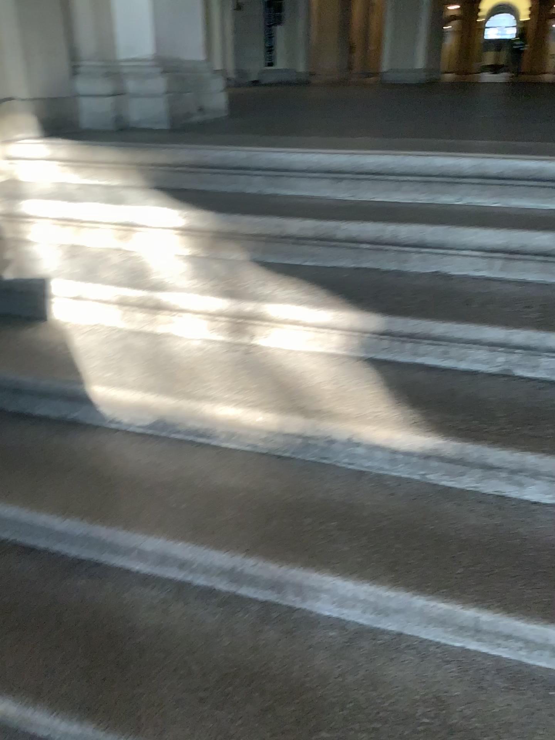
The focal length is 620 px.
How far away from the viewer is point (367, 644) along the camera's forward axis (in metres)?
1.14

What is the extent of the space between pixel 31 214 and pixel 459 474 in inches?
65.3

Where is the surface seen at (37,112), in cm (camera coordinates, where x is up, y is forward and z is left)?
(98, 242, 94)

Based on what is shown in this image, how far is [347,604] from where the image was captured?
3.85 ft

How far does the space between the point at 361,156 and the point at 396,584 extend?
1.40 metres

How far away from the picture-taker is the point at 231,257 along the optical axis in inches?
74.1

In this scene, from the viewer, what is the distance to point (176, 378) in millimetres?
1521

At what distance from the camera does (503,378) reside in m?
1.48

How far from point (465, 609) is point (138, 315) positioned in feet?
3.81

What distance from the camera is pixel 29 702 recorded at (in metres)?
1.06

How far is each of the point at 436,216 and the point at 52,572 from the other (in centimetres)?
139

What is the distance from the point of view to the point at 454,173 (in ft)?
6.45

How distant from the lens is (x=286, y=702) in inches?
41.4

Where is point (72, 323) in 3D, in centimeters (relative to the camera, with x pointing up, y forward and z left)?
(11, 180, 59)

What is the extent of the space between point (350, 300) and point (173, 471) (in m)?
0.61

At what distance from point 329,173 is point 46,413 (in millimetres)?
1186

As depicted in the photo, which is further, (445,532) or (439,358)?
(439,358)

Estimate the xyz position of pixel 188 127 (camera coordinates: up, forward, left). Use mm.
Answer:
(1077, 2828, 405)

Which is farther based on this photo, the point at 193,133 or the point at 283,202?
the point at 193,133

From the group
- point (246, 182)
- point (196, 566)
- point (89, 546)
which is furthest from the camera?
point (246, 182)

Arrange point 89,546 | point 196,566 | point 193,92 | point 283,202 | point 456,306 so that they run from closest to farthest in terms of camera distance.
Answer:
point 196,566 → point 89,546 → point 456,306 → point 283,202 → point 193,92

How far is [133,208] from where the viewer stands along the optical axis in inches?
78.7
